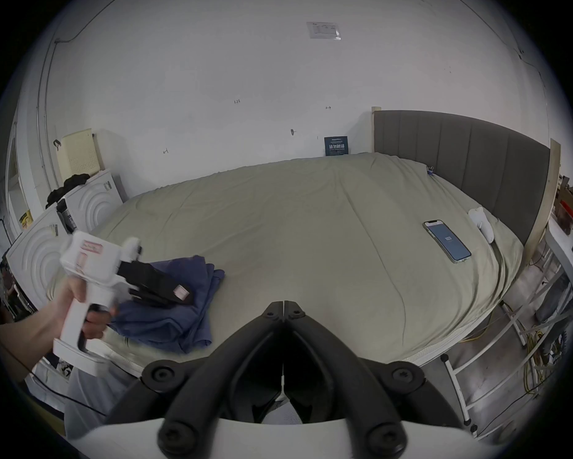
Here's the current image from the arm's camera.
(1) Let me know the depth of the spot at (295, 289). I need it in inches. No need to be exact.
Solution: 11 in
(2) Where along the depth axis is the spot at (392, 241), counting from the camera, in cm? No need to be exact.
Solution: 34 cm
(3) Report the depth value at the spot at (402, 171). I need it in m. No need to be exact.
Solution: 0.63 m
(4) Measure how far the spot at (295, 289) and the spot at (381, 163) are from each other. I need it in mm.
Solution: 786 mm
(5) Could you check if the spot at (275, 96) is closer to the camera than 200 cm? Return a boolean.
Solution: True
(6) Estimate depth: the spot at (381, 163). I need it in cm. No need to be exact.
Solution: 75 cm
